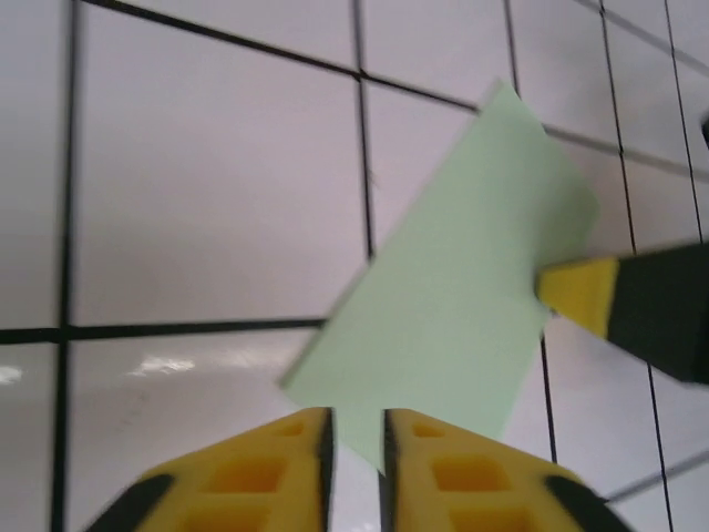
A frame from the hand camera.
Prompt: Are the gripper fingertips closer than 21cm to the pale green paper at (434,333)? (yes/no)
Response: yes

